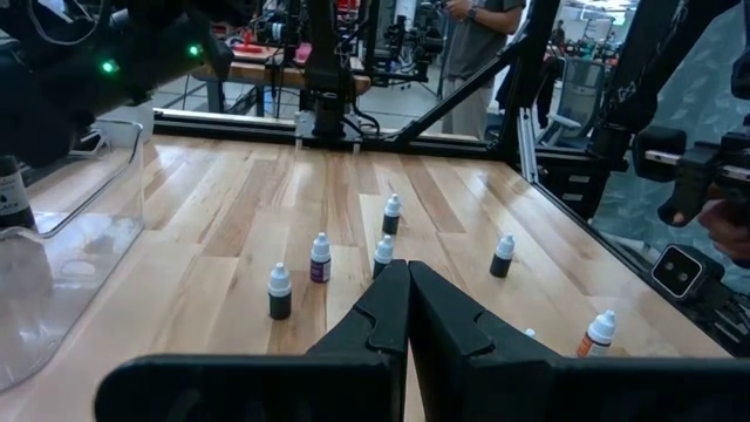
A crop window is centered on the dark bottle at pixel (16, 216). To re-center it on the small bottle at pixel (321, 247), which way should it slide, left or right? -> right
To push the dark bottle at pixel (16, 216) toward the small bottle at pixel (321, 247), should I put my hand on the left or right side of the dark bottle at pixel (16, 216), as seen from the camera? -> left
